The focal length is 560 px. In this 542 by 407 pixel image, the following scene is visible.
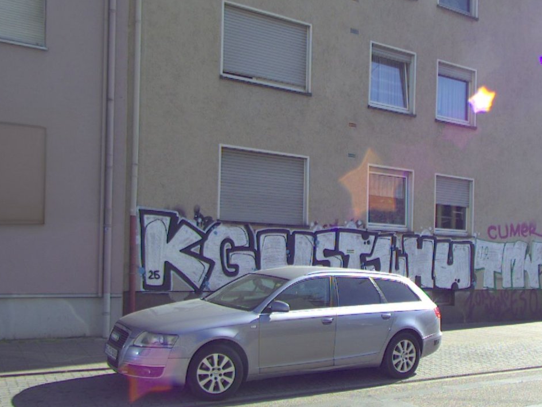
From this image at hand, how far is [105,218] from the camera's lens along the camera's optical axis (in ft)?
33.1

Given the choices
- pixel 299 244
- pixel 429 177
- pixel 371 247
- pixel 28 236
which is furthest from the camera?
pixel 429 177

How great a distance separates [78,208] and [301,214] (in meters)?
4.62

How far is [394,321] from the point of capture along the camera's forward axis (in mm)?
7576

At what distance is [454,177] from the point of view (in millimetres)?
14609

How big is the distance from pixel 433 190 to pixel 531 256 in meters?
4.07

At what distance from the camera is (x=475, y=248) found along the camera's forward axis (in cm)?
1472

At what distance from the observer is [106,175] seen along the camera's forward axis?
10.1 meters

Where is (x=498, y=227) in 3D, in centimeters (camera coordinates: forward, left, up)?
(1518, -619, -62)

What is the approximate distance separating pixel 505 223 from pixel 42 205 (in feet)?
38.6

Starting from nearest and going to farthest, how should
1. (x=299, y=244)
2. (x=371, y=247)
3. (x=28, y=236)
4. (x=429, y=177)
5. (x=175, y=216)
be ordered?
(x=28, y=236) → (x=175, y=216) → (x=299, y=244) → (x=371, y=247) → (x=429, y=177)

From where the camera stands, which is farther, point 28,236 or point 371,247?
point 371,247

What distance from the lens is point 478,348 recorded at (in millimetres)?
9825

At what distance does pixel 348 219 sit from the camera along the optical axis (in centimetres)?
1283

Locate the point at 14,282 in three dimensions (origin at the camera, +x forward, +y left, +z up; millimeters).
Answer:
(9385, 4236, -1258)

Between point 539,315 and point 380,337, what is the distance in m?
10.1

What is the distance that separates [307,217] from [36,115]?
561 cm

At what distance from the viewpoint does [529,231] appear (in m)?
15.8

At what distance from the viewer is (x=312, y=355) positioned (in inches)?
273

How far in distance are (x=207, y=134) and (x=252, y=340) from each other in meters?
5.61

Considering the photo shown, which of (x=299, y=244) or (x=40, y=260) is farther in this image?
(x=299, y=244)

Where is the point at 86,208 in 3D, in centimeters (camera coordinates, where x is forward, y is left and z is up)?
(1000, 320, -10)

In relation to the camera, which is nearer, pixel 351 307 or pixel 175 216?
pixel 351 307
